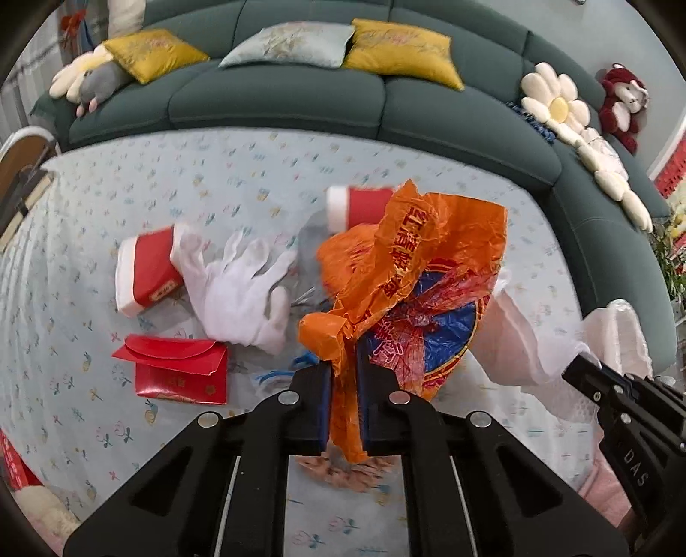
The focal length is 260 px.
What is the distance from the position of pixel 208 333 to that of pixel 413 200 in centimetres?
17.0

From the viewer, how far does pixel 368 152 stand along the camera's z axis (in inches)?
13.84

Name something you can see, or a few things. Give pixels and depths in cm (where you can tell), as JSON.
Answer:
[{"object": "crumpled orange plastic bag", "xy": [412, 266], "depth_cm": 12.1}, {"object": "red envelope", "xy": [180, 373]}, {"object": "white glove", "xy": [240, 291], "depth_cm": 19.1}]

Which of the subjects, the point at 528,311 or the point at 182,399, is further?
the point at 528,311

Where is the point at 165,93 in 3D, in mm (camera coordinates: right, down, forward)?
(-613, -635, 578)

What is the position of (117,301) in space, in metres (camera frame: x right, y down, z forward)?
(-0.192, 0.019, 0.163)

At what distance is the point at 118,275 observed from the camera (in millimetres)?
174

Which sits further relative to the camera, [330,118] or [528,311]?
[330,118]

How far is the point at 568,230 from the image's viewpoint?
622 millimetres

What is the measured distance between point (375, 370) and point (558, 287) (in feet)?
1.108

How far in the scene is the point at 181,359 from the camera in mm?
151

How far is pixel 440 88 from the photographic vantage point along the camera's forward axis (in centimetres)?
66.8

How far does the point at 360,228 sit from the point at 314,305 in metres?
0.075

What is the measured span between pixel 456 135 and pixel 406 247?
731mm

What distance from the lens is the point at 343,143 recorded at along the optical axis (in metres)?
0.355

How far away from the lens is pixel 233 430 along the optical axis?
67mm

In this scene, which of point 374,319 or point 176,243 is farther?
point 176,243

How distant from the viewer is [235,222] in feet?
0.845
